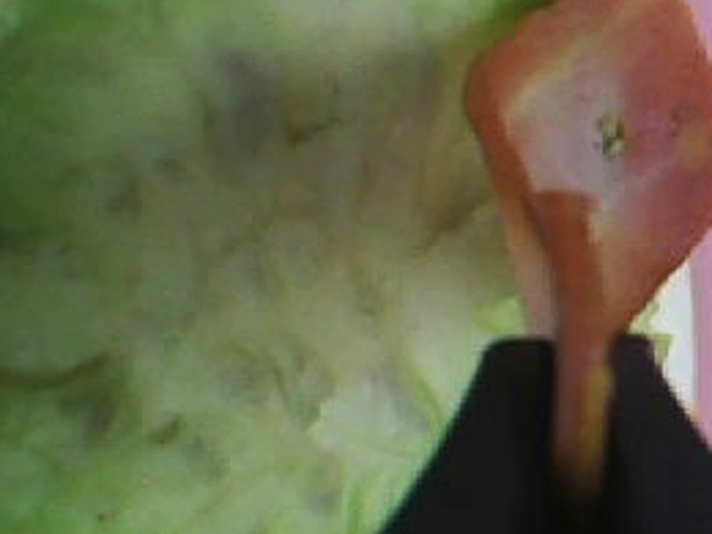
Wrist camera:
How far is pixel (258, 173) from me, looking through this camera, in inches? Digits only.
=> 6
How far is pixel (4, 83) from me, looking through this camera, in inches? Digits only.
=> 6
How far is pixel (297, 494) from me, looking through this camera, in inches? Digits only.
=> 7
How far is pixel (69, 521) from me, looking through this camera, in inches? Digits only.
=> 6
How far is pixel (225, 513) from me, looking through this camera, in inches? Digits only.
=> 7
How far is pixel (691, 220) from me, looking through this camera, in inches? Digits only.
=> 7
